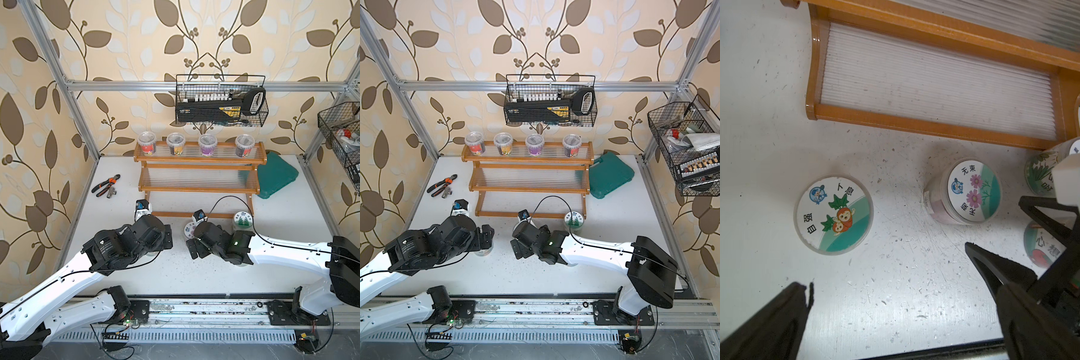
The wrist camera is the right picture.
to reach the red-lid container at (1043,246) do the jaws go right? Write 1 for yes and 0 for no.

1

In which lateral direction, left or right, does the flower-lid container at (971,191) sit relative to the gripper?

right

How far forward, along the gripper's axis, is the flower-lid container at (971,191) from the tips of the jaws? Round it. Don't use digits.

sixteen centimetres

